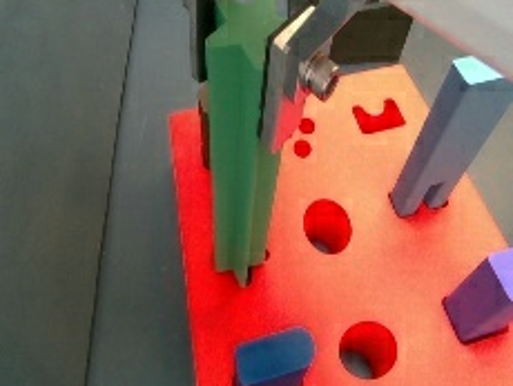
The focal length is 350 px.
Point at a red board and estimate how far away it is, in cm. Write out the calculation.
Position in the image: (393, 273)
Edge pixels: (187, 281), (492, 251)
Apparent size = √((492 − 187)² + (281 − 251)²) = 306 px
True size ≈ 21.6 cm
Depth = focal length × true size ÷ apparent size = 350 × 21.6 ÷ 306 = 24.7 cm
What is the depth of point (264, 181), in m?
0.177
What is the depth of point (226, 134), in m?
0.164
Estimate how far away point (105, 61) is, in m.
0.391
